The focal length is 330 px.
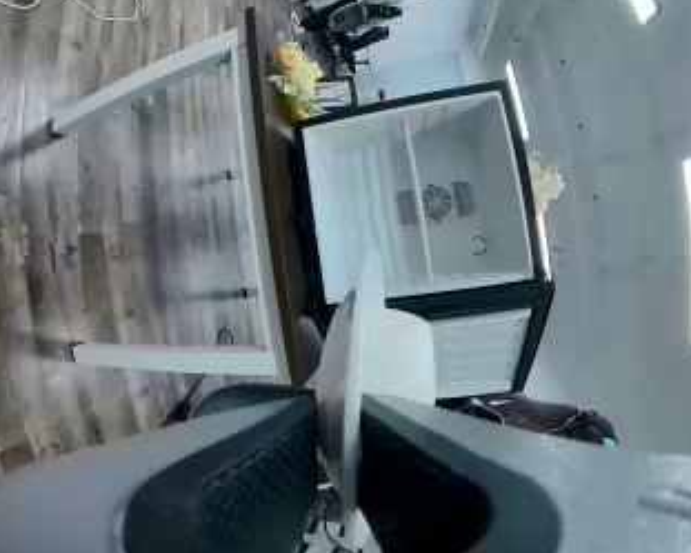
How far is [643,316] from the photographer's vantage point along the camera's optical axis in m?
3.30

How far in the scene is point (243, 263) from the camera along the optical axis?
1.96m

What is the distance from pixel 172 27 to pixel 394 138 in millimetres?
1446

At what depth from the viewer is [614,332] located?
3901mm

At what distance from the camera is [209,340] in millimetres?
1578

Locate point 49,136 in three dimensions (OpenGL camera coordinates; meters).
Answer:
(-0.918, 0.408, -0.775)

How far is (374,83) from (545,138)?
2.97 metres

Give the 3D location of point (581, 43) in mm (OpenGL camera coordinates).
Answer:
(3033, 2871, -3133)

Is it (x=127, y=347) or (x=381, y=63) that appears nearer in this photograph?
(x=127, y=347)

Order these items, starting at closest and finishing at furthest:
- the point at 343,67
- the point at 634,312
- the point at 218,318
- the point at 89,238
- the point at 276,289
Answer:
the point at 276,289
the point at 89,238
the point at 218,318
the point at 634,312
the point at 343,67

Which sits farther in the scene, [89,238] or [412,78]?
[412,78]

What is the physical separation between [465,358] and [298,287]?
410 mm

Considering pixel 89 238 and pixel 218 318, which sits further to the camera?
pixel 218 318

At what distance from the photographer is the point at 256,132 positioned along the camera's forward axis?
609 mm

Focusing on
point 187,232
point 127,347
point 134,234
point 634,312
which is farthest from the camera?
point 634,312

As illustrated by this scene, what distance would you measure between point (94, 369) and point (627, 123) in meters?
4.87

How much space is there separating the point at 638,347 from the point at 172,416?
15.977 feet

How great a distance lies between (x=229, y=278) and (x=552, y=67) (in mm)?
5225

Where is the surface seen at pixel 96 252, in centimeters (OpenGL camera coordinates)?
(-83.9, 6.4, -97.7)

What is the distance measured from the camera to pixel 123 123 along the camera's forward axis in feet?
3.53

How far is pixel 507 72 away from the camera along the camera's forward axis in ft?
15.25

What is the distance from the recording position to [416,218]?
852 millimetres

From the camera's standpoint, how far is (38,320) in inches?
29.86
